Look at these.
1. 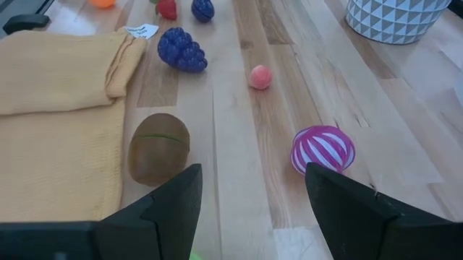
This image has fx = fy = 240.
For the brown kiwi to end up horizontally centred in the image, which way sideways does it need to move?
Right
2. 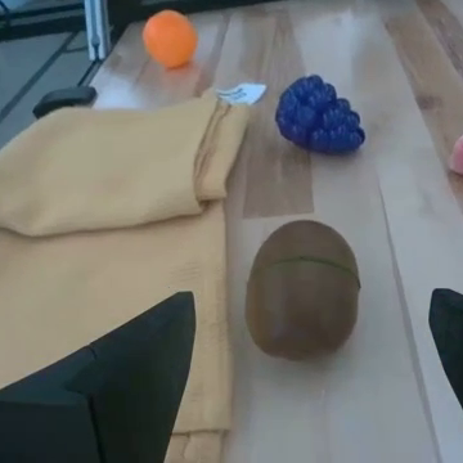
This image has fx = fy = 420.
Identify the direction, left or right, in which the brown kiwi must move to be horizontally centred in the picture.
Left
